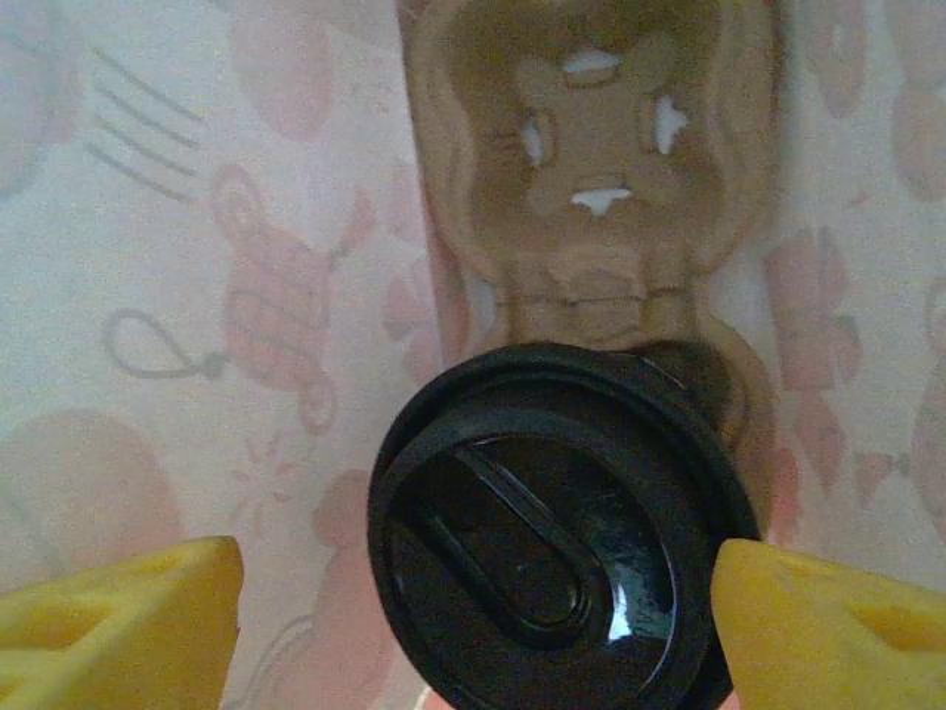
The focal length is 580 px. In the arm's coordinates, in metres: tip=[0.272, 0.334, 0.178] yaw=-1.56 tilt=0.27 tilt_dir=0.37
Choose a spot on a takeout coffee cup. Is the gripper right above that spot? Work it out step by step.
Takeout coffee cup: pixel (555, 548)
Going straight down, the gripper lands at: (497, 470)
Offset right in the picture ≈ 0.014 m
Offset up in the picture ≈ -0.014 m
Picture right, in the arm's axes = (cos(yaw), sin(yaw)) = (cos(-1.56), sin(-1.56)) = (0.011, -1.000)
Picture up, in the arm's axes = (-sin(yaw), cos(yaw)) = (1.000, 0.011)
Move = offset right × picture right + offset up × picture up = 0.014 × (0.011, -1.000) + (-0.014) × (1.000, 0.011) = (-0.014, -0.014) m
New position = tip + move = (0.272, 0.334) + (-0.014, -0.014) = (0.258, 0.320) m
Length of the move = √((-0.014)² + (-0.014)²) = 0.01980 m
Lined up (within 0.02 m)? 0.01980 < 0.02, so yes
